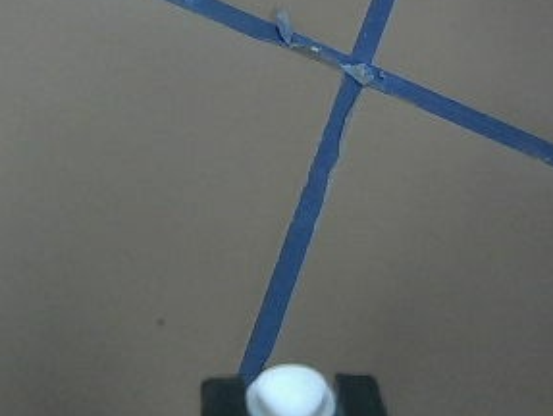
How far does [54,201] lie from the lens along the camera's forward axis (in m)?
0.34

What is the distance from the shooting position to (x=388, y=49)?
15.34 inches

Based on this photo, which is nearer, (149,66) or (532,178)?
(149,66)

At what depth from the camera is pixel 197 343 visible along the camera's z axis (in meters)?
0.34

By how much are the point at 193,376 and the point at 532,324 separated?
0.14 meters

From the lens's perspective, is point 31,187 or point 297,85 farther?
point 297,85

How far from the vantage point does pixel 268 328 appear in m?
0.35

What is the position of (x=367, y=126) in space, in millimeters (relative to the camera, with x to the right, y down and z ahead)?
(38, -35, 380)

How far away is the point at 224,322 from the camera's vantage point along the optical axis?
34.8 cm

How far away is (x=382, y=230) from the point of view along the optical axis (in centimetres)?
37.3

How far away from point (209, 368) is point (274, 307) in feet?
0.11

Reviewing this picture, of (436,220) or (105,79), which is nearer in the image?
(105,79)

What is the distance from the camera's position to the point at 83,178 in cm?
34.4

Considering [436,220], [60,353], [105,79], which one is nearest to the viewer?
[60,353]

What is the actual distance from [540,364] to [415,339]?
0.05m

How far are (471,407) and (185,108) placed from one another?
164 millimetres

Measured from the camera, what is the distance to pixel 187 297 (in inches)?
13.63

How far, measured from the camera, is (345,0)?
0.39m

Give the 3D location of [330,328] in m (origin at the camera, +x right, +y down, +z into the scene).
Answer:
(0.021, 0.047, 0.359)

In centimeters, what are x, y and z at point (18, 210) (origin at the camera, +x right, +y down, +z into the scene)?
(-9.8, 0.1, 33.5)

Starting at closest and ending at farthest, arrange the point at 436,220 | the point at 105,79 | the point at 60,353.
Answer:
the point at 60,353
the point at 105,79
the point at 436,220

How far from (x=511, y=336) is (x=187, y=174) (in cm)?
14.8
